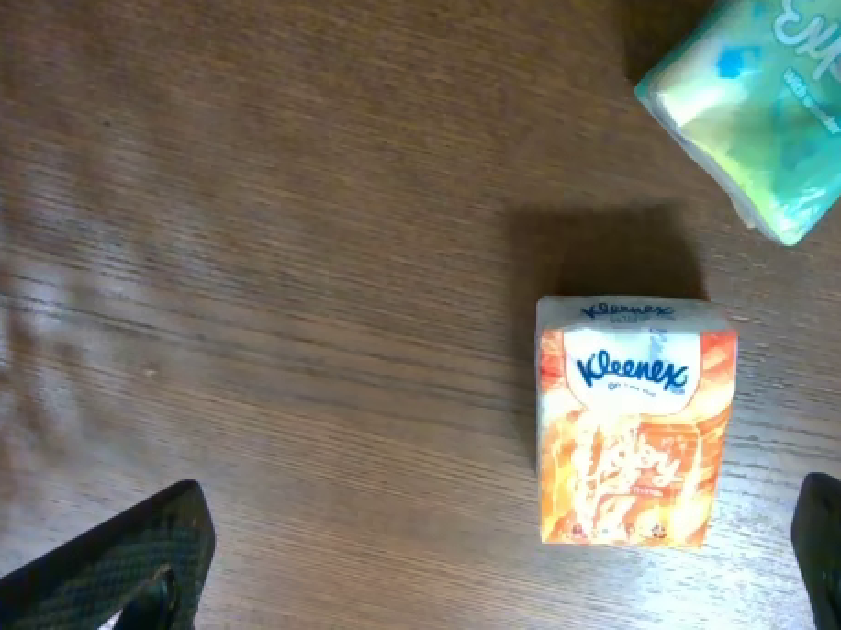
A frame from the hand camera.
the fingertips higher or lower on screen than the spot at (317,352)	lower
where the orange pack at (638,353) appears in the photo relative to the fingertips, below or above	above
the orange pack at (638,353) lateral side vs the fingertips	right
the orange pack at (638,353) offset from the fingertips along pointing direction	6.2 cm
